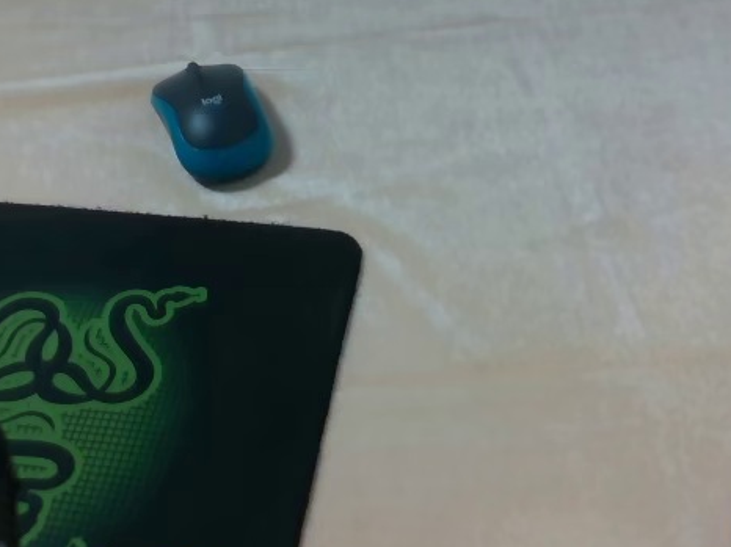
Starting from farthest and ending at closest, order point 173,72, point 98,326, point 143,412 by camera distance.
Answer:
point 173,72 > point 98,326 > point 143,412

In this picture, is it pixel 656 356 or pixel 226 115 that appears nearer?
pixel 656 356

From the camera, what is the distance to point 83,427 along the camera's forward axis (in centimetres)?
42.2

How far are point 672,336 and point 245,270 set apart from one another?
0.21 m

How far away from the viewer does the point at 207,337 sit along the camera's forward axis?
452mm

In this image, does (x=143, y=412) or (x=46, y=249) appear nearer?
(x=143, y=412)

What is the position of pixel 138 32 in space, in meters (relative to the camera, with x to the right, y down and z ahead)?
(-0.149, -0.159, 0.615)

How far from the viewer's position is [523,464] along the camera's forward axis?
0.41m

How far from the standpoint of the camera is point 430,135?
542mm

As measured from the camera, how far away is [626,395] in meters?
0.43

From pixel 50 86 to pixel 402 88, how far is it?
218 millimetres

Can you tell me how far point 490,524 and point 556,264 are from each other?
0.474 ft

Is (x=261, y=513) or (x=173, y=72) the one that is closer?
(x=261, y=513)

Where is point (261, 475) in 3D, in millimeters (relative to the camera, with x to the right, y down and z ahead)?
(-45, 86, 405)

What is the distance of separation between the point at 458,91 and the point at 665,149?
4.84 inches

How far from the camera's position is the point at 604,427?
42.0 centimetres

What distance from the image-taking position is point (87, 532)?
0.39 metres

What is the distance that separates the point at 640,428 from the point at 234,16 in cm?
37.6

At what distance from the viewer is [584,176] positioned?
0.52m

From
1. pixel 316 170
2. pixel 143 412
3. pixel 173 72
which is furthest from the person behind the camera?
pixel 173 72

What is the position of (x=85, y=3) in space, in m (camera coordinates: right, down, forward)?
(-0.191, -0.184, 0.638)

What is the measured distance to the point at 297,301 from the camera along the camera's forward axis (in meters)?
0.47

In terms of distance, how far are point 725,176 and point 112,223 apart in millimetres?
329
